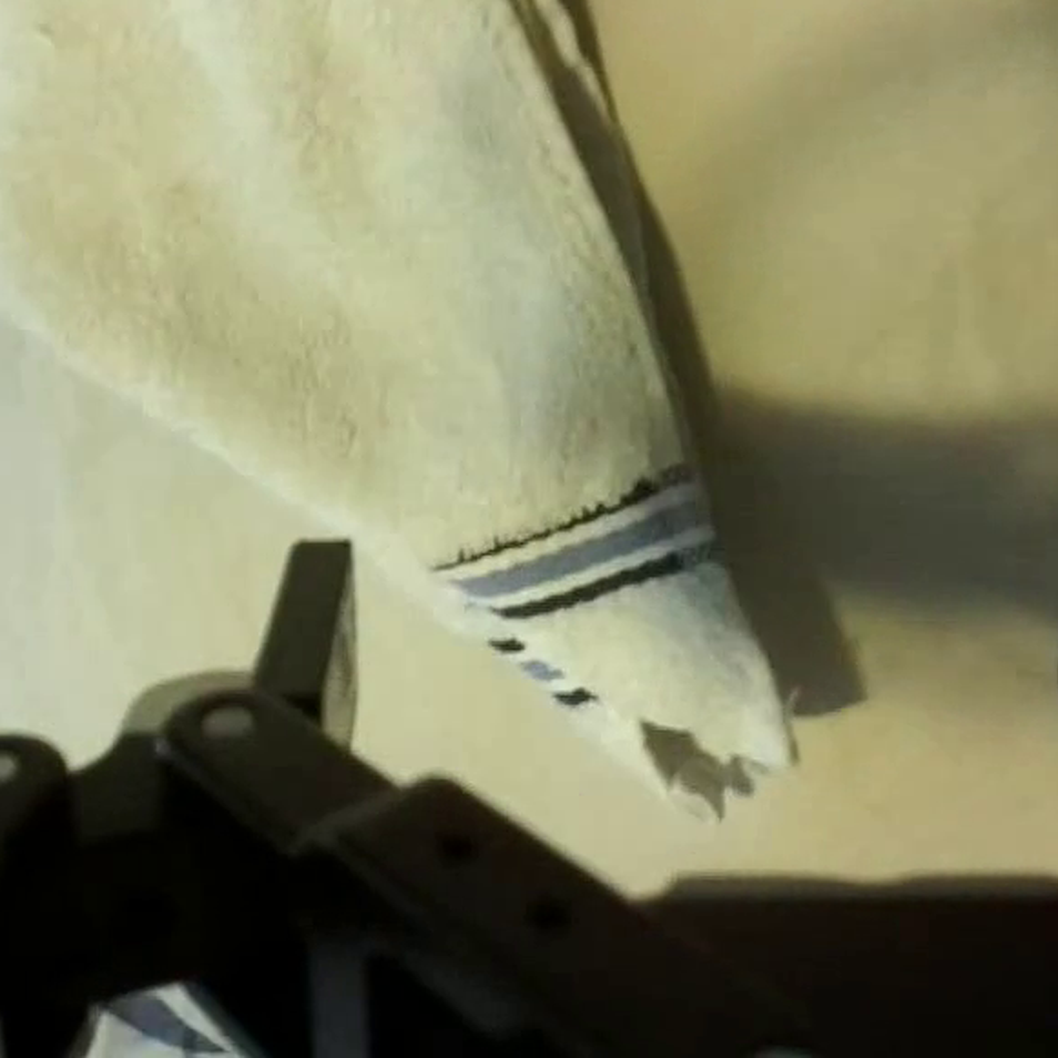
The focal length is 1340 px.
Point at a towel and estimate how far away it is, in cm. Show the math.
Location: (288, 226)
Opposite edges: (71, 367), (633, 205)
Span in the image = √((633 - 71)² + (367 - 205)²) = 585 px
True span ≈ 12.2 cm
Depth = focal length × true span / span in the image = 1340 × 12.2 / 585 = 27.9 cm
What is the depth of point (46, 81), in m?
0.272
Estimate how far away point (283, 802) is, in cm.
10.2
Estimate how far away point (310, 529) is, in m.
0.324
